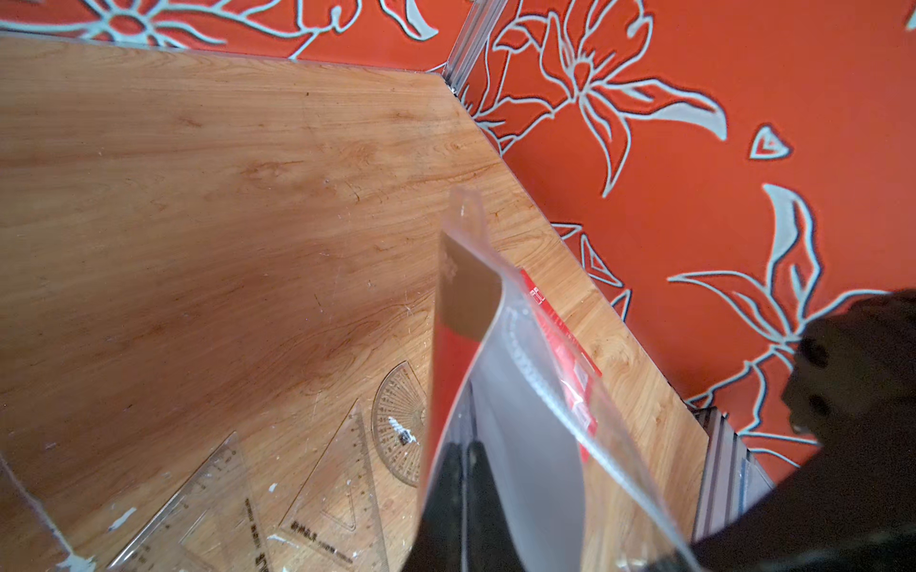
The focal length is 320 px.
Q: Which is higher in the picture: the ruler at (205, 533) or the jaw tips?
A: The jaw tips.
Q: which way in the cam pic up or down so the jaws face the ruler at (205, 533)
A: Down.
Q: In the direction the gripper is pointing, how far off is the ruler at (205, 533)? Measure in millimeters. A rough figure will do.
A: 39 millimetres.
